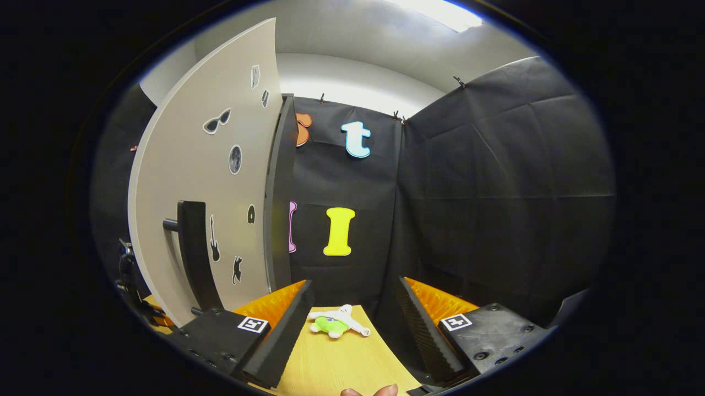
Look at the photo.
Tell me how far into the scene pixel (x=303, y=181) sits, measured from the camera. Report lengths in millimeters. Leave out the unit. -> 901
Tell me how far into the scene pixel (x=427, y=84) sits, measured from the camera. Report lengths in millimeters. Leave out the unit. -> 1255
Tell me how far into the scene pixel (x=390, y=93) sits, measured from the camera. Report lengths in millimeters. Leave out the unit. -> 1118
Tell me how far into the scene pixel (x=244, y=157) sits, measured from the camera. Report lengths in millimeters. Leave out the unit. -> 238
